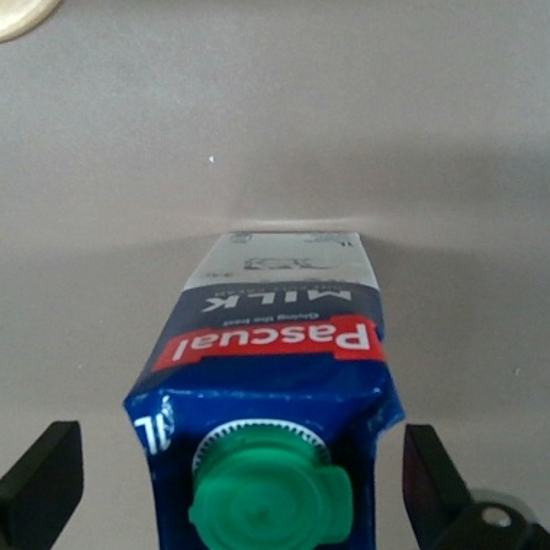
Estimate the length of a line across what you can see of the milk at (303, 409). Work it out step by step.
Actual span ≈ 6.2 cm
Endpoints: (125, 409), (402, 409)
Apparent span = 402 − 125 = 277 px
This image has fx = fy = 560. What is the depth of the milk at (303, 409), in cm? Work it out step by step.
Depth = focal length × actual span / apparent span = 560 × 6.2 / 277 = 12.5 cm
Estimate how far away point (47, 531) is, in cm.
13.0
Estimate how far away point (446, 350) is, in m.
0.32
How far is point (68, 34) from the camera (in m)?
0.29
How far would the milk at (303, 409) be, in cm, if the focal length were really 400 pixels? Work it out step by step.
Depth = focal length × actual span / apparent span = 400 × 6.2 / 277 = 9.0 cm
